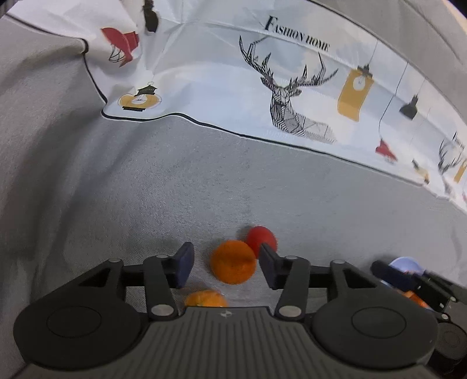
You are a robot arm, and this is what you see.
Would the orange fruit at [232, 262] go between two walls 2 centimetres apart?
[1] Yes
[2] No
[2]
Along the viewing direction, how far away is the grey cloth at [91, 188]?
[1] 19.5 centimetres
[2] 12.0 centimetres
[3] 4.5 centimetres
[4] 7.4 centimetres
[1]
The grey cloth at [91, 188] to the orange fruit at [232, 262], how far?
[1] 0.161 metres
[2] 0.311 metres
[1]
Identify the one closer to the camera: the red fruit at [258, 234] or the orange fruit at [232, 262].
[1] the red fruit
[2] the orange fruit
[2]
